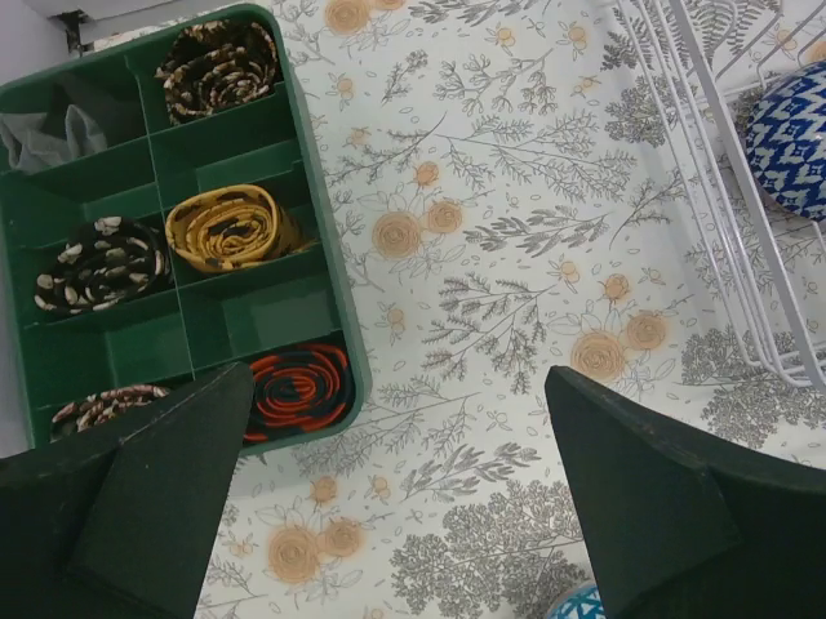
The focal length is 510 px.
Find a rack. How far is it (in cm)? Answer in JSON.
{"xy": [692, 83], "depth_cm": 40.3}
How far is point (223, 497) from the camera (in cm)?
12.9
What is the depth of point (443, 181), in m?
0.429
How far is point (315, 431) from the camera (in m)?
0.345
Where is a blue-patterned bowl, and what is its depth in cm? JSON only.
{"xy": [787, 123], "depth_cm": 32.3}
